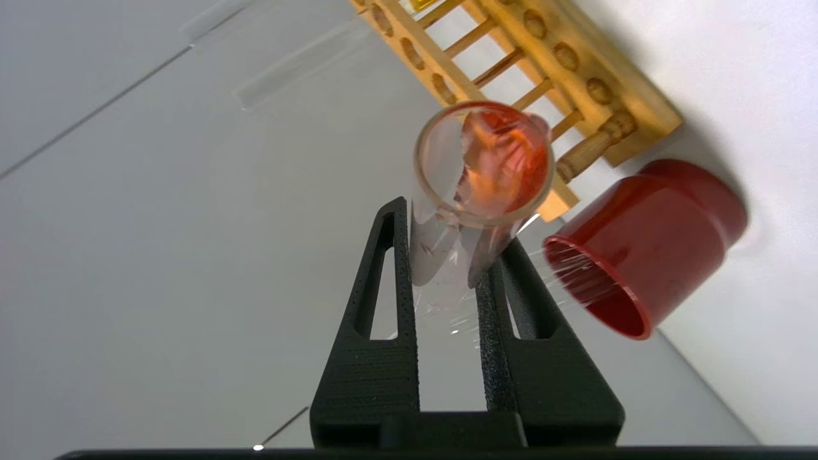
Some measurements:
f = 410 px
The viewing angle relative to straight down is 84 degrees.
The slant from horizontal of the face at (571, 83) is 2 degrees.
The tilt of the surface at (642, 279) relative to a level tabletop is 82 degrees.
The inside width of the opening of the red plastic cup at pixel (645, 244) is 0.074 metres.
